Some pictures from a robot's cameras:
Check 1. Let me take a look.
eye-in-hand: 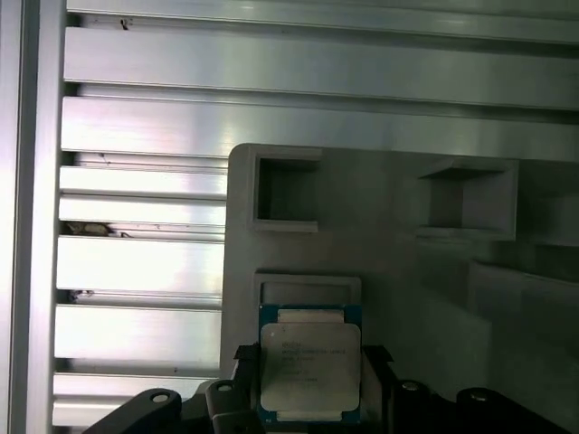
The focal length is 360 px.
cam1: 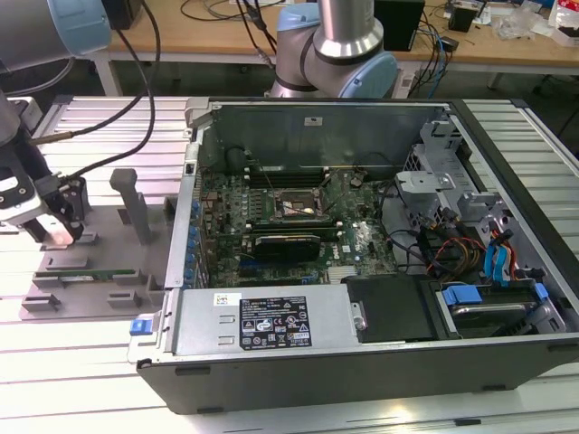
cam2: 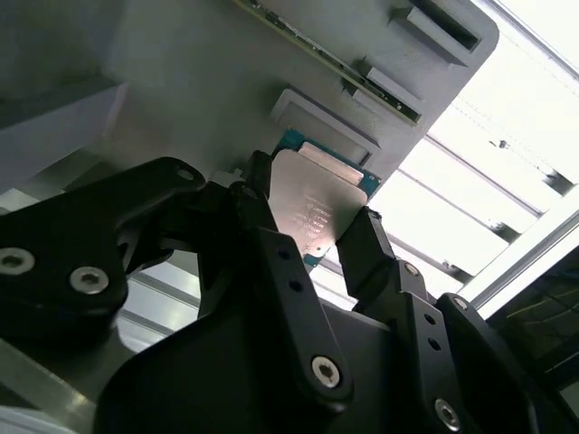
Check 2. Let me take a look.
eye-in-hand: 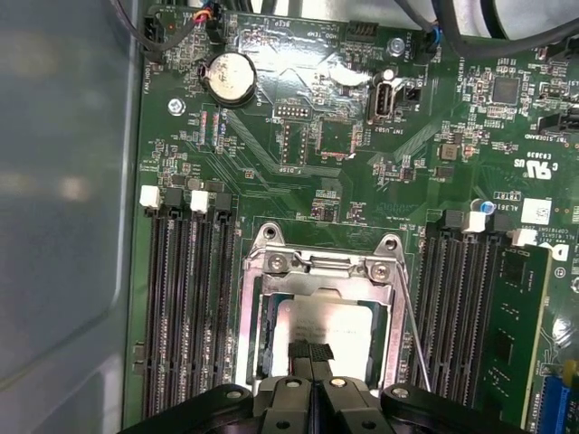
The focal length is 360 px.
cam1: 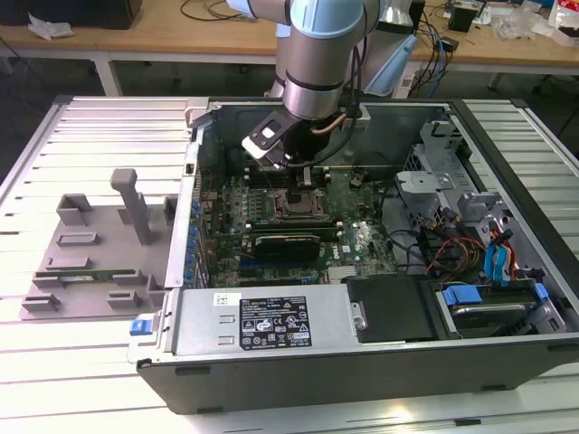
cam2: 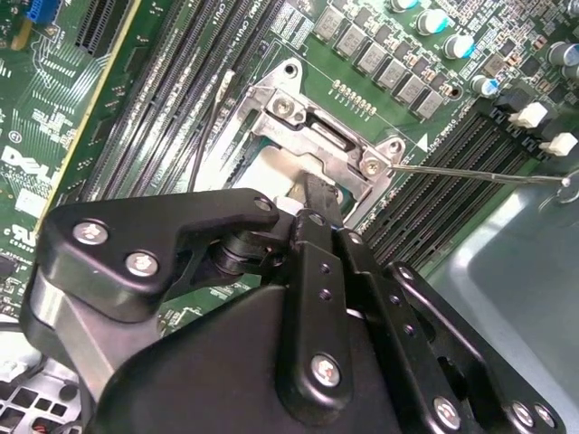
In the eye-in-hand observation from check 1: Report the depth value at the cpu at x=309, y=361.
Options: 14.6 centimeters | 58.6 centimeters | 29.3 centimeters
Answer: 14.6 centimeters
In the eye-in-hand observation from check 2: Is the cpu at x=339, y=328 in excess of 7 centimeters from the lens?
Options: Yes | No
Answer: Yes
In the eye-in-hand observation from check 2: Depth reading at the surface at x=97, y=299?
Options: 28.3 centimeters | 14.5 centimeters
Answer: 14.5 centimeters
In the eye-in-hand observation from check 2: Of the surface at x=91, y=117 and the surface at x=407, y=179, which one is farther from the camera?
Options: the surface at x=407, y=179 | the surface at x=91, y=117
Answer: the surface at x=407, y=179
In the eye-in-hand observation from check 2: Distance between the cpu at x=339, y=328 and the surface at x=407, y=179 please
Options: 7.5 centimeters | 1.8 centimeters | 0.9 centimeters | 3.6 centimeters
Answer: 7.5 centimeters
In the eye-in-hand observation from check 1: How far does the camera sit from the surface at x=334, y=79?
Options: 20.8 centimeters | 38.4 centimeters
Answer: 20.8 centimeters
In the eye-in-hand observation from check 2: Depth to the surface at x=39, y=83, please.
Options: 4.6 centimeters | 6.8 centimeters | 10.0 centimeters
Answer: 10.0 centimeters
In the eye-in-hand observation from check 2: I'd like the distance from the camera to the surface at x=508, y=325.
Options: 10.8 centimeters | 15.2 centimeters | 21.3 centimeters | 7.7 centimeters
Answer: 15.2 centimeters
